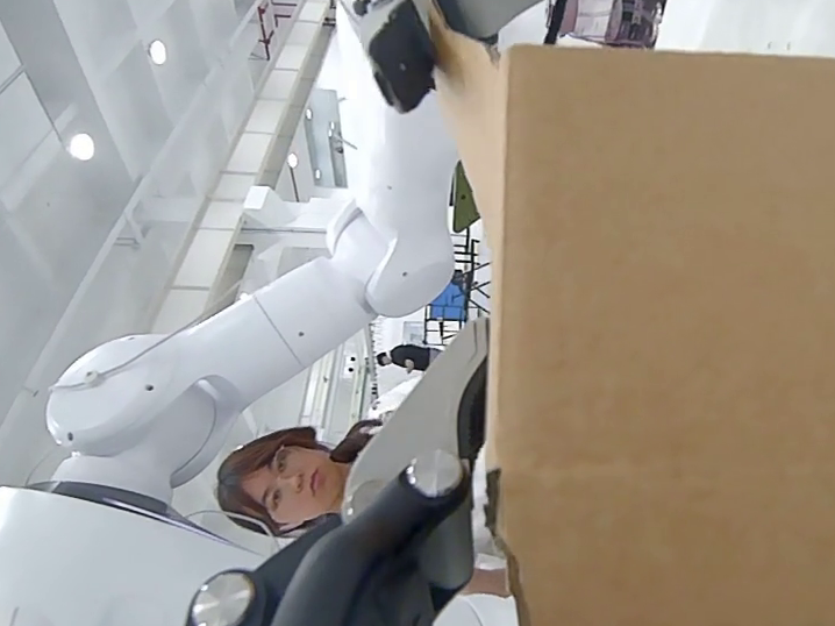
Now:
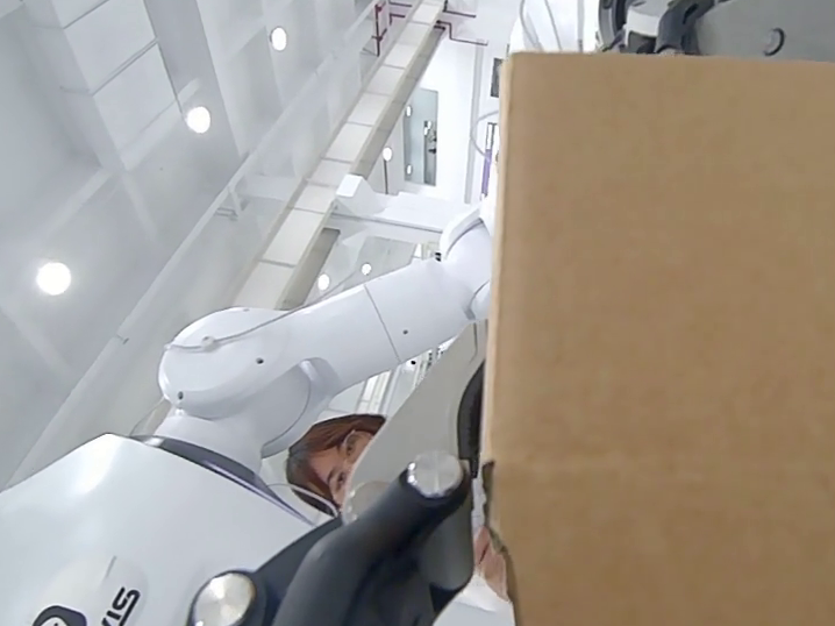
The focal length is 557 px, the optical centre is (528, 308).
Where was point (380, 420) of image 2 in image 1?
[312, 432]
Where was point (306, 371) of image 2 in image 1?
[207, 391]
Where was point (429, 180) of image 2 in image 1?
[340, 183]
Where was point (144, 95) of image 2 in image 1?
[17, 129]
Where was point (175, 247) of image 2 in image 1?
[75, 286]
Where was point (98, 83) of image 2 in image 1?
out of view
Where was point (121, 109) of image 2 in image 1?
out of view
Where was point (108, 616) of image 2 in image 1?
out of view
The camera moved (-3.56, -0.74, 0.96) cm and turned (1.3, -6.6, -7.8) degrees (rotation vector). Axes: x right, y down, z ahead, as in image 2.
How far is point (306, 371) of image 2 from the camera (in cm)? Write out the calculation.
Match in image 1: (207, 391)
Lens distortion: too large to triangulate
Depth: about 51.4 cm
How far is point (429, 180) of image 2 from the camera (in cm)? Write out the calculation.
Match in image 1: (340, 183)
Lens distortion: small
With the camera's turn undone = (340, 183) rotated by (-1.3, 6.6, 7.8) degrees = (427, 180)
Disparity in x = 427 - 429 = -2 px, too small to triangulate
Depth: about 636.7 cm
